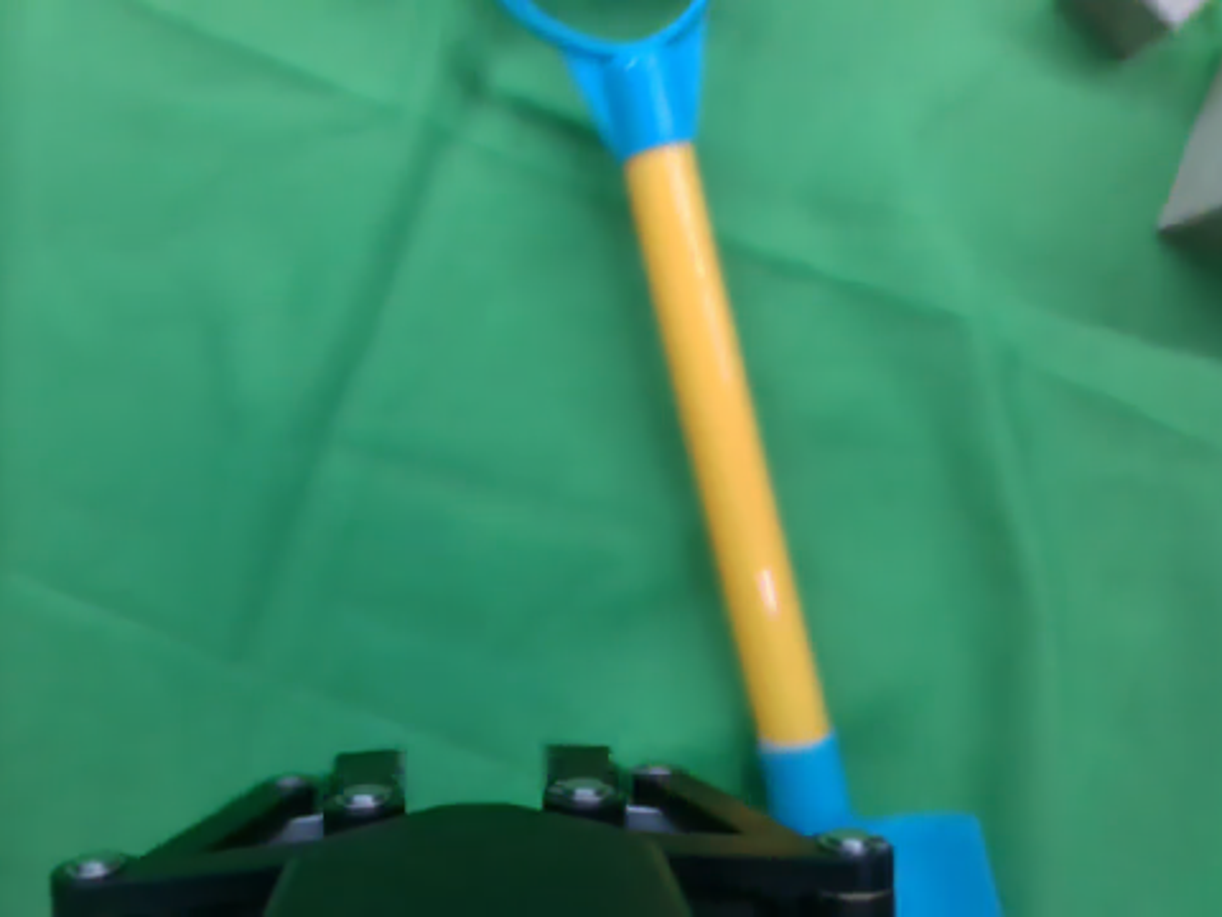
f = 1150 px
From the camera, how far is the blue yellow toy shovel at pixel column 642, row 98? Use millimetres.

327 millimetres

